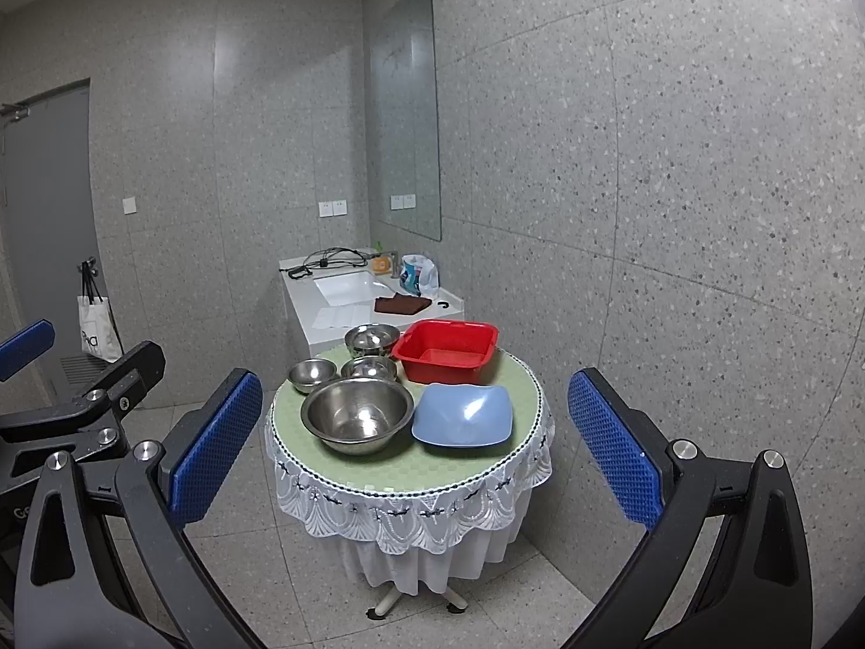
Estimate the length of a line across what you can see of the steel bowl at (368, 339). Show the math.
Real size: about 14.1 cm
Edge pixels: (345, 340), (398, 339)
Apparent size = sqrt((398 - 345)^2 + (340 - 339)^2) = 53 px
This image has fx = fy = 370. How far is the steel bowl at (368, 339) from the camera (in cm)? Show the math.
Distance = focal length * real size / apparent size = 370 * 14.1 / 53 = 98.4 cm
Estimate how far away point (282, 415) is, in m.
0.735
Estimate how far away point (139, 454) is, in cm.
6.4
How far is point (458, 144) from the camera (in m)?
1.297
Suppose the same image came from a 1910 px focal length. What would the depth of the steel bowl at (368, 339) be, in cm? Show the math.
Distance = focal length * real size / apparent size = 1910 * 14.1 / 53 = 508.1 cm
